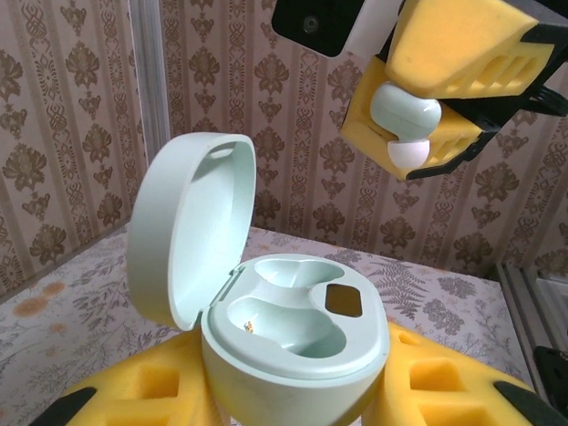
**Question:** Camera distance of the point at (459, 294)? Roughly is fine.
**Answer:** 0.58 m

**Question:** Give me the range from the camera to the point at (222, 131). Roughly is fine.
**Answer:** 0.74 m

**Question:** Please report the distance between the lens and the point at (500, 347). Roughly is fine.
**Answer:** 0.48 m

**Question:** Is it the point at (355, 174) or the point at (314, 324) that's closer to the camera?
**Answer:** the point at (314, 324)

